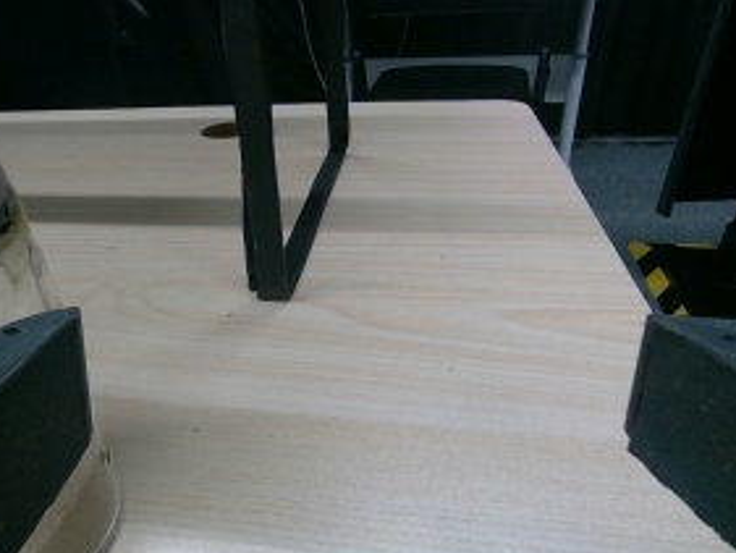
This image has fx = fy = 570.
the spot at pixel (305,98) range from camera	2284mm
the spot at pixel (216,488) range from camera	158mm
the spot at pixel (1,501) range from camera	61mm
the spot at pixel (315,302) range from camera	242mm
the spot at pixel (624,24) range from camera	2045mm
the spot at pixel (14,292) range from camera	103mm
